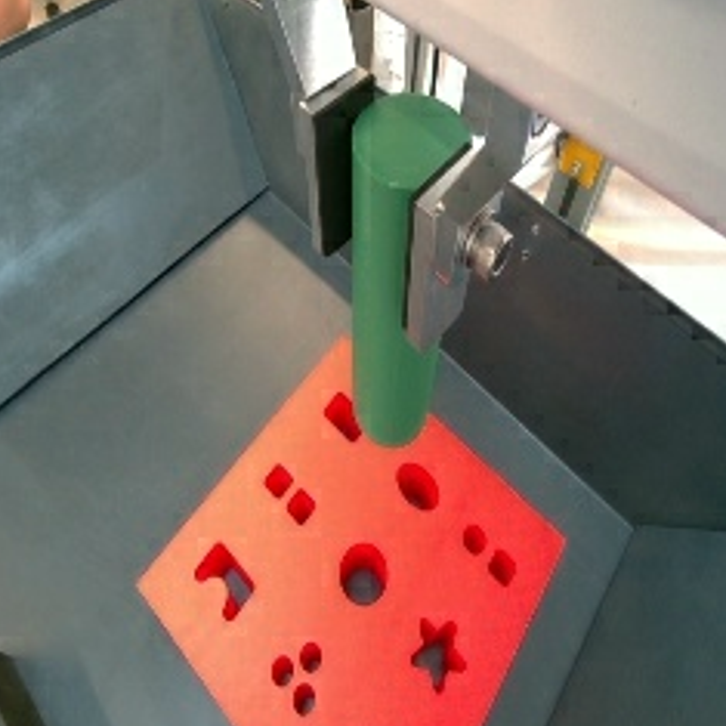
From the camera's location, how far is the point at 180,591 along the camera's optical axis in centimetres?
34.6

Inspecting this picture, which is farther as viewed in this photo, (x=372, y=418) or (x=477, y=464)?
(x=477, y=464)

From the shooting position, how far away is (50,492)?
0.43 metres

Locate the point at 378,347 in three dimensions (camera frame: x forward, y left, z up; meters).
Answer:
(0.163, -0.005, 0.004)

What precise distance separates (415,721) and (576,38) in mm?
327

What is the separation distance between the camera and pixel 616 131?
68 millimetres

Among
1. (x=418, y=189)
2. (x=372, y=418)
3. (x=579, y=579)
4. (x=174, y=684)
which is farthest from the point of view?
(x=579, y=579)

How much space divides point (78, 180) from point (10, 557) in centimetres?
27.9

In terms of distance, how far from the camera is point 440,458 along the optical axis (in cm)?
40.0

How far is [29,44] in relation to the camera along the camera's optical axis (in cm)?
46.6

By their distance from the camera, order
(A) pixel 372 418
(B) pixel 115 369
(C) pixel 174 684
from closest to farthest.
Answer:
(A) pixel 372 418
(C) pixel 174 684
(B) pixel 115 369

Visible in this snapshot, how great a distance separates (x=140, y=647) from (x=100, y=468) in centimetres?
13.2

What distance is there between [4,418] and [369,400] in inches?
17.37

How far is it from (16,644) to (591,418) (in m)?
0.49

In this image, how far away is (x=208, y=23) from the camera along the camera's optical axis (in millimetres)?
550

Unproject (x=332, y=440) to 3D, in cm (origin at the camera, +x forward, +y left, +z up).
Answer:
(40.3, 2.6, -4.8)

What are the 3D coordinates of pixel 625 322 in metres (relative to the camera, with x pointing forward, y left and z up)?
(0.364, -0.199, 0.023)

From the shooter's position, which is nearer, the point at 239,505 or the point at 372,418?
the point at 372,418

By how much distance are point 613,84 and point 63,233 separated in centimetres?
54.4

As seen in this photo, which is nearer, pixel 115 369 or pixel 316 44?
pixel 316 44

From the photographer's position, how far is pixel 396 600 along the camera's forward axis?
1.145 ft

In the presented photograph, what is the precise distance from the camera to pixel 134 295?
0.52 meters

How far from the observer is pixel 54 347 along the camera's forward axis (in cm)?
48.1
